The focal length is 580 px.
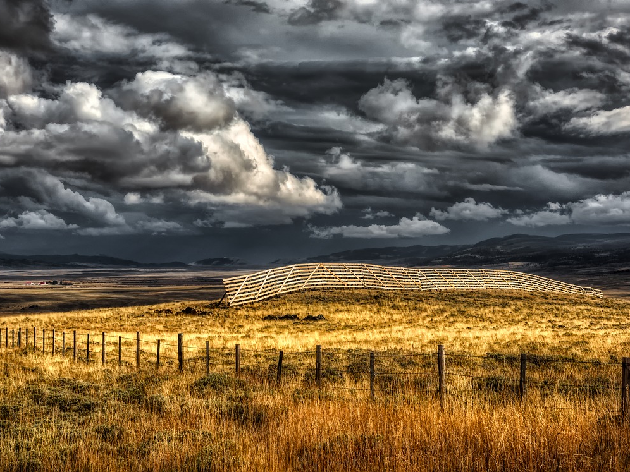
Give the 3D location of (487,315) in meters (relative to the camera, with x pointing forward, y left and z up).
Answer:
(46.62, -13.56, -6.29)

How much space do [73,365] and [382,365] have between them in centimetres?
1056

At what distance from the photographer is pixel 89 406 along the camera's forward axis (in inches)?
514

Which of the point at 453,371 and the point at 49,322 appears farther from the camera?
the point at 49,322

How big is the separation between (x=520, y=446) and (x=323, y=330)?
28.3m

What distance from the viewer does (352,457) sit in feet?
26.5

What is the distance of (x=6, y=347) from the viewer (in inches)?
1051

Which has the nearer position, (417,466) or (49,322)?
(417,466)

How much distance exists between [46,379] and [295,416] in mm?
9338

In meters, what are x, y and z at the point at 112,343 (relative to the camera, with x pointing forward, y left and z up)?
(28.14, 9.92, -5.29)

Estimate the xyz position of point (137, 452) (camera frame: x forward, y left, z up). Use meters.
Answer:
(8.93, 2.76, -3.37)

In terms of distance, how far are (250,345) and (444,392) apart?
15.8 meters

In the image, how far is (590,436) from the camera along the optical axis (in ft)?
28.4

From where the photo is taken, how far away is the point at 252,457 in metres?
8.23

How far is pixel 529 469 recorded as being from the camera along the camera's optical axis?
7486mm

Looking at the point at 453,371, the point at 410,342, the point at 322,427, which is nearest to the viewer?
the point at 322,427

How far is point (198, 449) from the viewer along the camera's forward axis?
867cm

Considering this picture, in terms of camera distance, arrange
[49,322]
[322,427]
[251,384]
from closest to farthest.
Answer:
[322,427]
[251,384]
[49,322]

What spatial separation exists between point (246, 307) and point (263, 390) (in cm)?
3727

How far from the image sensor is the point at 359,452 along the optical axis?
845cm

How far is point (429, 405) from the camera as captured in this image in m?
11.4

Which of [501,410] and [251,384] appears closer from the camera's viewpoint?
[501,410]

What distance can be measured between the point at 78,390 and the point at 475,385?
10251mm
